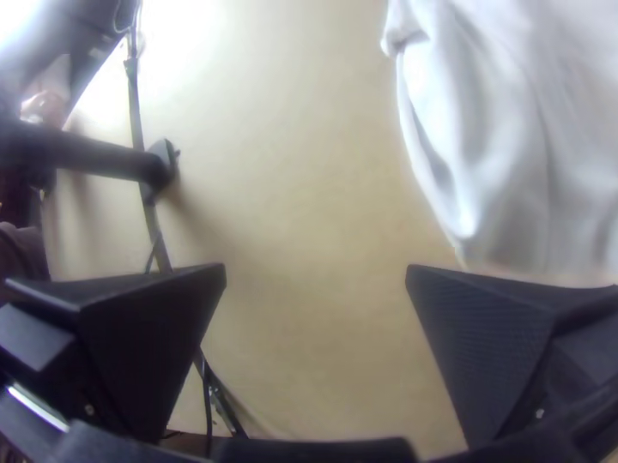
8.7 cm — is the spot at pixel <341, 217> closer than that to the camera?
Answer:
Nope
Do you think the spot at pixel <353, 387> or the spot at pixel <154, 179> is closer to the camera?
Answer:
The spot at pixel <353, 387>
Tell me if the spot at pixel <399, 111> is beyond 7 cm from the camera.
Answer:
Yep
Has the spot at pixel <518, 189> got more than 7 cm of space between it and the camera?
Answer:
Yep
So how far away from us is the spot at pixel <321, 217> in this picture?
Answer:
17.8 cm
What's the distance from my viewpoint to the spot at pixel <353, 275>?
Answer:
17.2 cm
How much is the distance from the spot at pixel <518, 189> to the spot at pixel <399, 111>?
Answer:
8.4 cm
